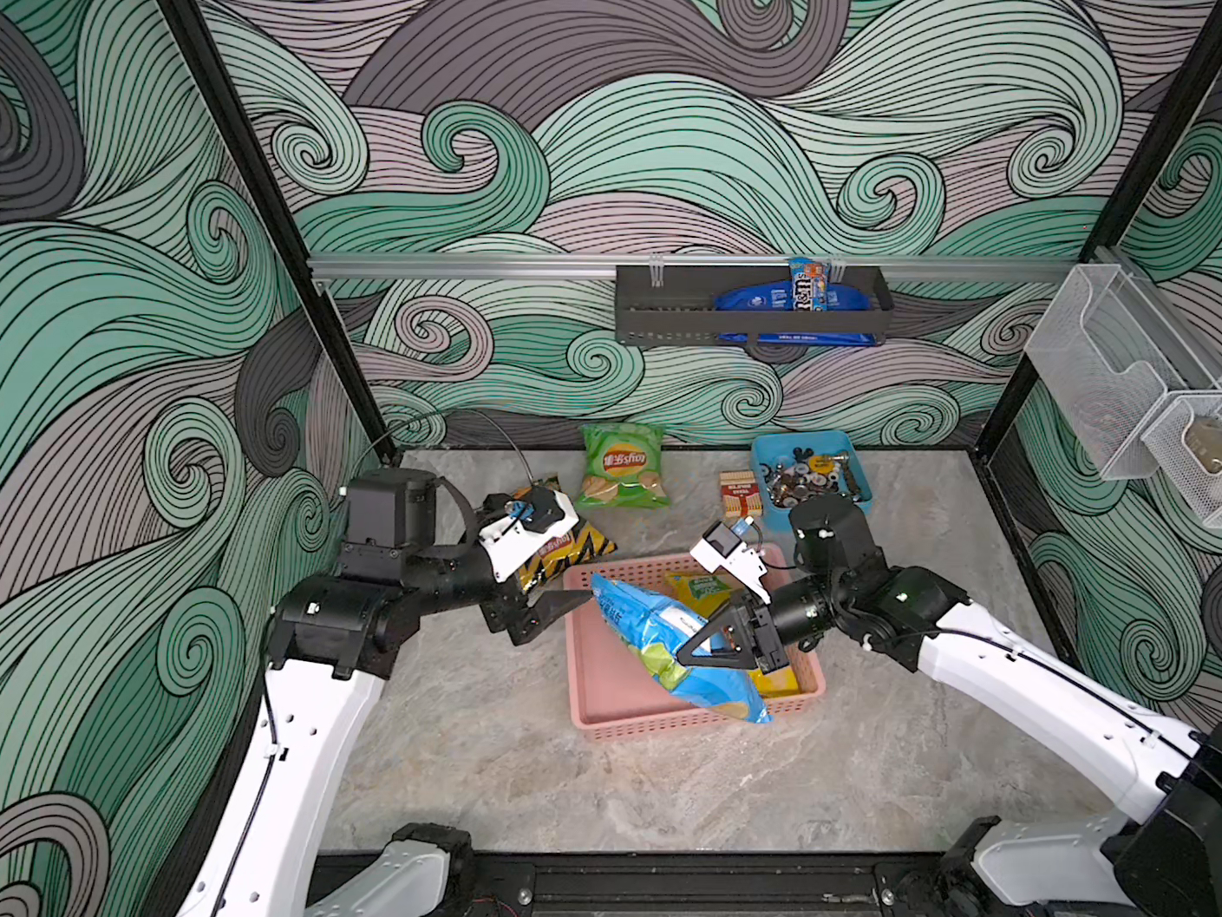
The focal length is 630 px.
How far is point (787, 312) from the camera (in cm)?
93.1
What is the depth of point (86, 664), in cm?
61.9
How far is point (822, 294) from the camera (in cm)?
91.4
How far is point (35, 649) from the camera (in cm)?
56.6
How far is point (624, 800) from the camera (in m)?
0.82
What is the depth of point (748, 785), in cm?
83.6
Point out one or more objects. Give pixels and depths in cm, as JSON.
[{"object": "red playing card box", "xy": [741, 498], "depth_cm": 113.5}, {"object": "blue packet on shelf", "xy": [762, 296], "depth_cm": 94.7}, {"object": "small snack packet on shelf", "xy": [809, 274], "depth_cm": 92.5}]
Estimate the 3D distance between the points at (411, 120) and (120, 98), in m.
0.30
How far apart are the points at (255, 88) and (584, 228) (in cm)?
44.1
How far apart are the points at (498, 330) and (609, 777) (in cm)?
73.5
